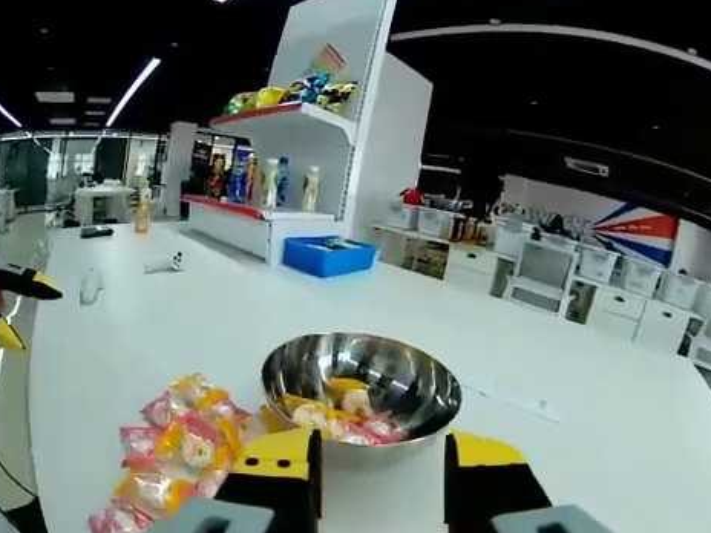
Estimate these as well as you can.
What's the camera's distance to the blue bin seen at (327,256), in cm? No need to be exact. approximately 96 cm
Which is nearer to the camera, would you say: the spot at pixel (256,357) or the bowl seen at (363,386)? the bowl seen at (363,386)
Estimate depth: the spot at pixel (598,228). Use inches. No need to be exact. approximately 208 in
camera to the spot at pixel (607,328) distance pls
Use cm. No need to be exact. approximately 170 cm
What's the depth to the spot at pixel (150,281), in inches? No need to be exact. approximately 28 in
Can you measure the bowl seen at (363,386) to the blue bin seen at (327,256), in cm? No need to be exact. approximately 63 cm
